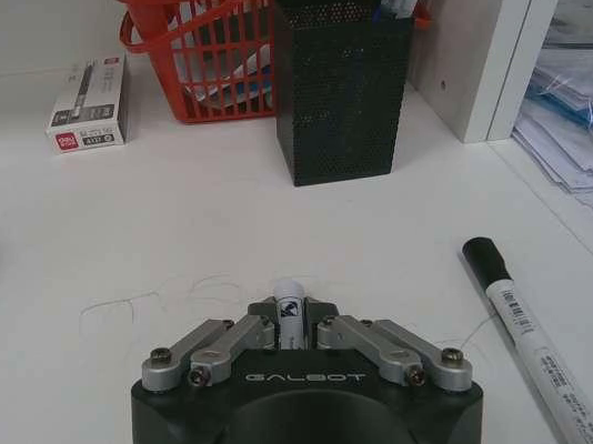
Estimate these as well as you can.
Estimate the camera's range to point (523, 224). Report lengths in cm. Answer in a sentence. The depth of point (523, 224) is 27.6 cm.
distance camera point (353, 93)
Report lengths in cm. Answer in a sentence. Point (353, 93) is at a depth of 26.6 cm.
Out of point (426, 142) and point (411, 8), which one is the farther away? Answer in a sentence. From the camera's viewpoint, the farther of point (426, 142) and point (411, 8) is point (426, 142).
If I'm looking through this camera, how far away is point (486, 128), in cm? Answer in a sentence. Point (486, 128) has a depth from the camera of 33.7 cm.
